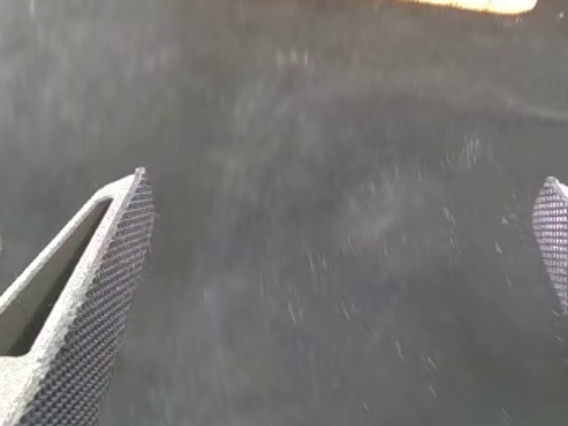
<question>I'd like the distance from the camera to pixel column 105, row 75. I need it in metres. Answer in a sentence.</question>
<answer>The depth of pixel column 105, row 75 is 0.400 metres.</answer>
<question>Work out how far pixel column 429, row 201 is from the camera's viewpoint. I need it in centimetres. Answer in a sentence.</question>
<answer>Looking through the camera, pixel column 429, row 201 is about 34.2 centimetres away.</answer>
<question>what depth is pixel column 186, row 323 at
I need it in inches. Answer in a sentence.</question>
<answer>Pixel column 186, row 323 appears at a camera distance of 12.0 inches.</answer>
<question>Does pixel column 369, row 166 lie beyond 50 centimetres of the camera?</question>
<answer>No.</answer>
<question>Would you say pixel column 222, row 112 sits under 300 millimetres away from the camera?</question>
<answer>No.</answer>
